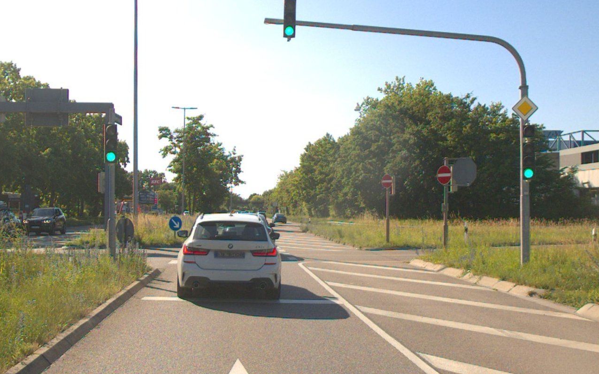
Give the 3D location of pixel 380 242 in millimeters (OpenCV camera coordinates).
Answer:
(3622, 2403, 34378)

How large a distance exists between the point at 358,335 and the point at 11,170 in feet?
197

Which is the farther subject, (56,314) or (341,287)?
(341,287)

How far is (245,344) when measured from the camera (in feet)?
28.4

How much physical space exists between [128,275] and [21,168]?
64746mm

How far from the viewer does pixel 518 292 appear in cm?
1570

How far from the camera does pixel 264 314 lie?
37.0 ft

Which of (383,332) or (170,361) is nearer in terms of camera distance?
(170,361)

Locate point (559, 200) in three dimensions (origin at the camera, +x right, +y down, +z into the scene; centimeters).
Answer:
(2380, 120, 7121)

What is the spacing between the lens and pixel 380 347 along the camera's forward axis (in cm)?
880

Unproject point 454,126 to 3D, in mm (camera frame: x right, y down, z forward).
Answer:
(14952, -5560, 74676)

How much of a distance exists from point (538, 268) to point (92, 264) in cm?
942

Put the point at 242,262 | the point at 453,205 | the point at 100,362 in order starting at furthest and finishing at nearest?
the point at 453,205
the point at 242,262
the point at 100,362

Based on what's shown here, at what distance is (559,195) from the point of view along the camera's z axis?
69553 millimetres

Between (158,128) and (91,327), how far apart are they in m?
68.8

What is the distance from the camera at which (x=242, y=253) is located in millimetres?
12184

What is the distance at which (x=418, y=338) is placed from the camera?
31.1ft

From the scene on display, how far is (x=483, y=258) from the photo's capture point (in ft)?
64.8

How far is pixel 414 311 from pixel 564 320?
2207 mm

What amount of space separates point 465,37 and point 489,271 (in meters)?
5.27

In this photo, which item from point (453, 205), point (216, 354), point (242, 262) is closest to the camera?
point (216, 354)

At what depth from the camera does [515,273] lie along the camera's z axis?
16.7m
